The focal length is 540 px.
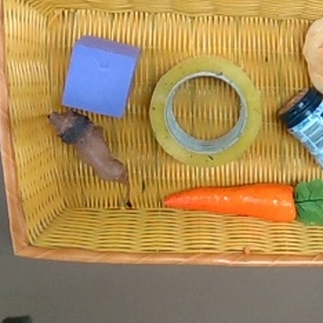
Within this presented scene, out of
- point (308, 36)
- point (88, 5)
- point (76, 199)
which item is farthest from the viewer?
point (76, 199)

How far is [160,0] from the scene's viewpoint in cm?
52.3

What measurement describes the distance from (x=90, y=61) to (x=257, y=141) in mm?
198

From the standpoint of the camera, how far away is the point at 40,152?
1.898ft

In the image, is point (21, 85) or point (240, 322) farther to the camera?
point (240, 322)

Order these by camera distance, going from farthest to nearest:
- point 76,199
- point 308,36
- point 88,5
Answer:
point 76,199, point 88,5, point 308,36

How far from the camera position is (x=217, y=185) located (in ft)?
1.94

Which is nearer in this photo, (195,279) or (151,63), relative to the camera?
(151,63)

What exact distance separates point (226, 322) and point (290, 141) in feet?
0.74

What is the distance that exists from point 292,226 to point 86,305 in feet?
0.84

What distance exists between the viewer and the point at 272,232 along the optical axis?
564 millimetres

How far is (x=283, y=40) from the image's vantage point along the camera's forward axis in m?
0.55

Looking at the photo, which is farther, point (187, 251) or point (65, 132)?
point (187, 251)

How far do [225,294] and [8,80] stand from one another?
0.33 metres

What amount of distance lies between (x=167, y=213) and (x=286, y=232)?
0.13 metres

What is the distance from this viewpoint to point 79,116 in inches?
20.82

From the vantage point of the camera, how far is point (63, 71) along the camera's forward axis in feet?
1.90

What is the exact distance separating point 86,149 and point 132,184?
0.274ft

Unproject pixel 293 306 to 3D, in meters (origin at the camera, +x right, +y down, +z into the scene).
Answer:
(0.154, 0.170, 0.620)

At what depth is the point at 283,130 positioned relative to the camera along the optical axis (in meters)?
0.57

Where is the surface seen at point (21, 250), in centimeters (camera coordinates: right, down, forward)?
(-13.9, 8.9, 56.5)

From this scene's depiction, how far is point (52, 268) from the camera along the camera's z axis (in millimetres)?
640

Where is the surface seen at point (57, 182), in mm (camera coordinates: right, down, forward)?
(-112, 23, 605)
